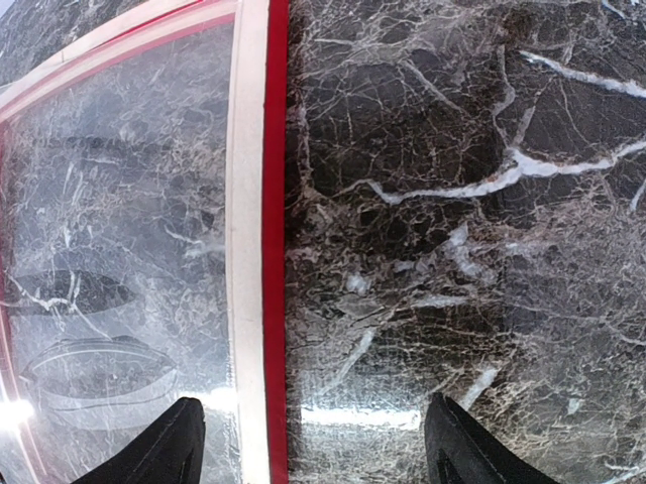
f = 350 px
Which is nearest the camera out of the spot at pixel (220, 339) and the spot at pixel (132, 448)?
The spot at pixel (132, 448)

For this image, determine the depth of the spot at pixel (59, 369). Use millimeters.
About 218 millimeters

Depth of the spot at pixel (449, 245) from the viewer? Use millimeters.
About 123 millimeters

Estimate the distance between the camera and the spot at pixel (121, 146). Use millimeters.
About 173 millimeters

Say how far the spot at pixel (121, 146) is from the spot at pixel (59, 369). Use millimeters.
About 193 millimeters

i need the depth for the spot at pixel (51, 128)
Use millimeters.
About 201 millimeters

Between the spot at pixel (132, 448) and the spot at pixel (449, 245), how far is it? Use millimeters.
About 120 millimeters

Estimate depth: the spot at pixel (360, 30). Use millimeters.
About 127 millimeters

